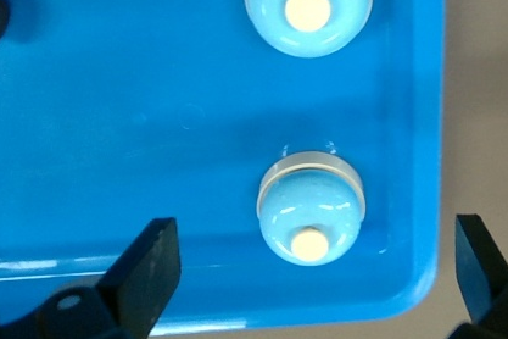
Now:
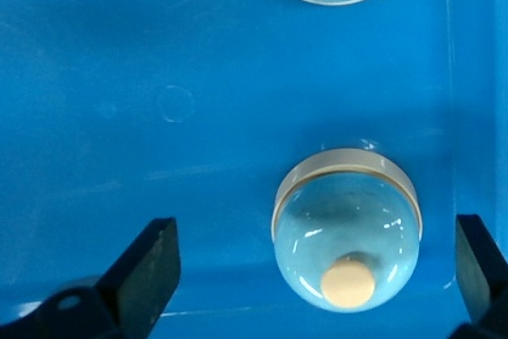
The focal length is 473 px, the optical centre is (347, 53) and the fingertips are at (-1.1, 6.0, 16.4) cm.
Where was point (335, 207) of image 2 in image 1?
[303, 194]
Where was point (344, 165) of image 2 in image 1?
[310, 164]
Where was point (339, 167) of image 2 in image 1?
[306, 165]
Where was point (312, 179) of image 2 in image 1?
[287, 174]
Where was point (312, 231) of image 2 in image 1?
[286, 209]
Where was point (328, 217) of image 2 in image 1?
[297, 200]
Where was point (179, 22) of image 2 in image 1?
[196, 60]
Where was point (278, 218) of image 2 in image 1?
[262, 200]
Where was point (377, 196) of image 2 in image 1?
[332, 187]
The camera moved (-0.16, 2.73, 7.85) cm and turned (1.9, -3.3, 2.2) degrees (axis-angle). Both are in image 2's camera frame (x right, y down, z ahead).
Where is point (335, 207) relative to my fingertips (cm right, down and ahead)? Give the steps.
Same point in image 1: (303, 194)
Lens distortion: small
Without the rotation = (303, 194) rotated by (-1.9, 3.3, -2.2) degrees = (336, 212)
Parallax in y = 212 - 207 = 5 px, too small to triangulate
Depth ≈ 17.5 cm
Right of the camera = (x - centre x) × depth / focal length = (335 - 347) × 17.5 / 473 = -0.4 cm
Down from the camera = (y - centre y) × depth / focal length = (207 - 53) × 17.5 / 473 = 5.7 cm
Offset = (right, down, depth) - fingertips = (-0.4, 5.7, 17.5) - (-1.1, 6.0, 16.4) = (0.7, -0.3, 1.1) cm
Is that point where the fingertips would close? maybe
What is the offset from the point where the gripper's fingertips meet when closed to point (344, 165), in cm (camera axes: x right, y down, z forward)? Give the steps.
Same point in image 1: (310, 164)
Lens distortion: small
Without the rotation = (310, 164) rotated by (-1.9, 3.3, -2.2) degrees = (342, 181)
Parallax in y = 181 - 165 = 16 px
Pixels from centre = 181 - 53 = 128 px
Depth = (focal length × move down - pixels from centre × move ahead) / parallax = (473 × 2.73 - 128 × 7.85) / 16 = (1291.29 - 1004.8) / 16 = 286.49 / 16 = 17.9 cm
Right of the camera = (x - centre x) × depth / focal length = (344 - 347) × 17.9 / 473 = -0.1 cm
Down from the camera = (y - centre y) × depth / focal length = (165 - 53) × 17.9 / 473 = 4.2 cm
Offset = (right, down, depth) - fingertips = (-0.1, 4.2, 17.9) - (-1.1, 6.0, 16.4) = (1.0, -1.8, 1.5) cm
Is that point where the fingertips would close? no
